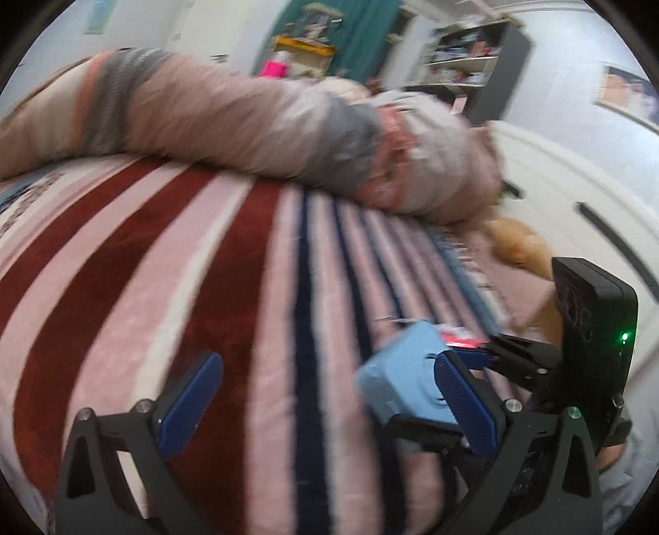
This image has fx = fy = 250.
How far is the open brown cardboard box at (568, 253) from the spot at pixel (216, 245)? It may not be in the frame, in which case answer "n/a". n/a
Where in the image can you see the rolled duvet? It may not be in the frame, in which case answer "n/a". (247, 128)
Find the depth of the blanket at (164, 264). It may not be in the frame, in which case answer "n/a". 24.0 cm
